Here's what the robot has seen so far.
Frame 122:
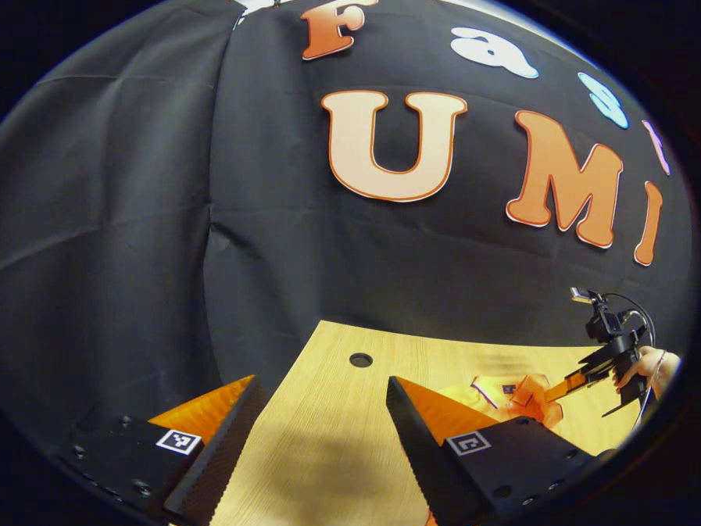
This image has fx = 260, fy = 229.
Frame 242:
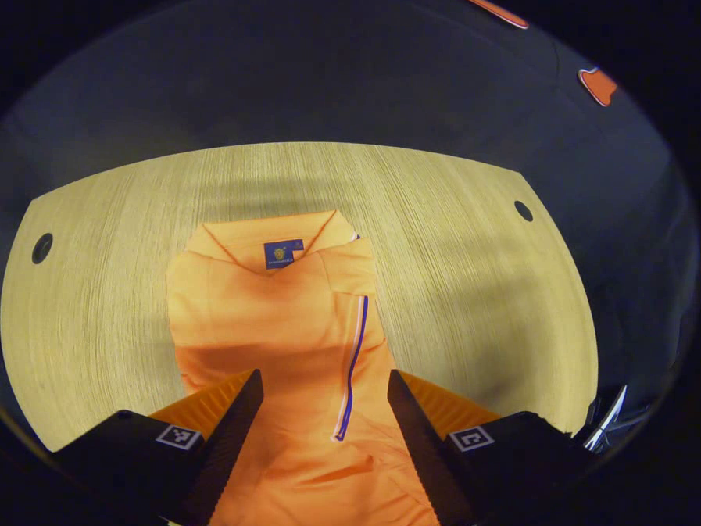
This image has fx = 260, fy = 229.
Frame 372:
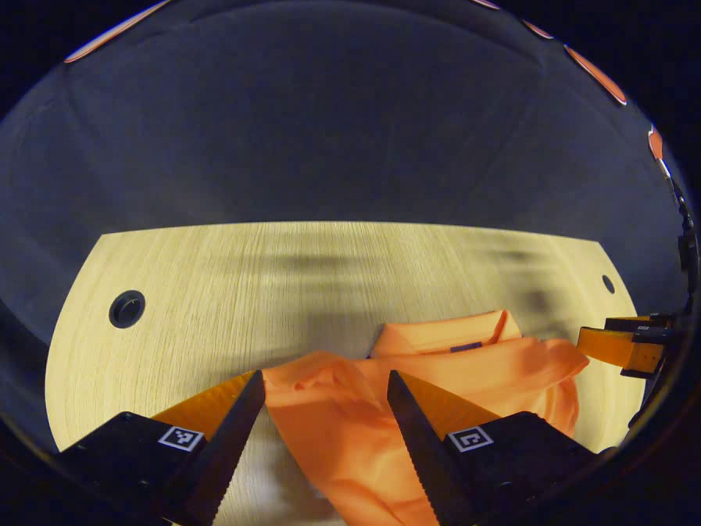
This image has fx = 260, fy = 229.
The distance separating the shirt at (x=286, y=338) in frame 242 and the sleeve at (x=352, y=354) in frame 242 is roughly 0.059 m.
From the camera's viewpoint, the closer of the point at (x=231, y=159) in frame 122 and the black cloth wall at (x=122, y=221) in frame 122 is the black cloth wall at (x=122, y=221) in frame 122.
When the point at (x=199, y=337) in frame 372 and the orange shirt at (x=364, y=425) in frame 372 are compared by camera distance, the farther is the point at (x=199, y=337) in frame 372.
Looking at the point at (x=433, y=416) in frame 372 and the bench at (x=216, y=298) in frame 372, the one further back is the bench at (x=216, y=298) in frame 372.
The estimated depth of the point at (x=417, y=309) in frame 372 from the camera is 0.280 m.
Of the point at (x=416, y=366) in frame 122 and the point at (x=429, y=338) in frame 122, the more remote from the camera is the point at (x=429, y=338) in frame 122.
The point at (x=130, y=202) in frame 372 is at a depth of 0.282 m.
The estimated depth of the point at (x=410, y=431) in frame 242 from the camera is 0.093 m.
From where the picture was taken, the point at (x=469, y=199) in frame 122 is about 0.388 m away.
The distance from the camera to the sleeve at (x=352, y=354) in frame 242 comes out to 0.202 m.
